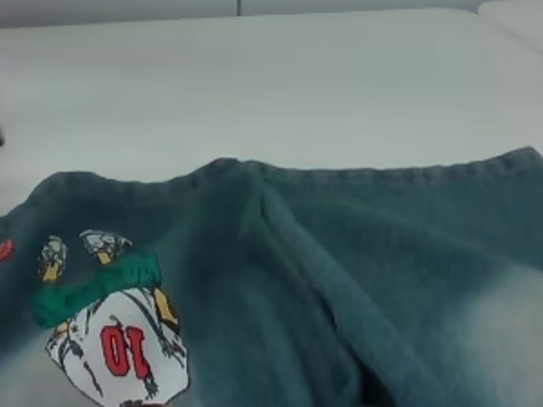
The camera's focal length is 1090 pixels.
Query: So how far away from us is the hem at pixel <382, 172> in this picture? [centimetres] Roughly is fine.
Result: 62 centimetres.
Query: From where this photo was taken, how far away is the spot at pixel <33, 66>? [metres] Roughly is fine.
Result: 0.75 metres.
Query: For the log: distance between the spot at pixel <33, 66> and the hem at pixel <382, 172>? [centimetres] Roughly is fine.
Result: 28 centimetres.
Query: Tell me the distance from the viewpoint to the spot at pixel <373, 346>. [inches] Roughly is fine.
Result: 17 inches.
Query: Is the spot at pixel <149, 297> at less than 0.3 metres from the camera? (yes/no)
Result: No.
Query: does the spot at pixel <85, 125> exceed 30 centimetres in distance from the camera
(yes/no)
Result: Yes.
